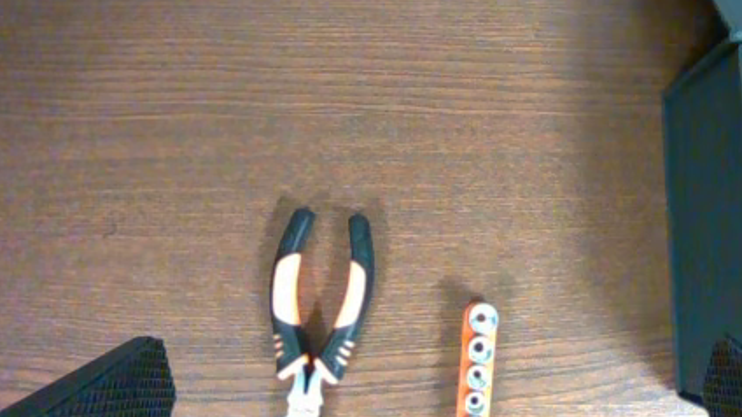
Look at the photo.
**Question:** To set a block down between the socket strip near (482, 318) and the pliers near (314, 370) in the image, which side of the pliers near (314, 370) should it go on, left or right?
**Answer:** Right.

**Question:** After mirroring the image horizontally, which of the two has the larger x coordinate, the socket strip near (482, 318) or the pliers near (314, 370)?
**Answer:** The pliers.

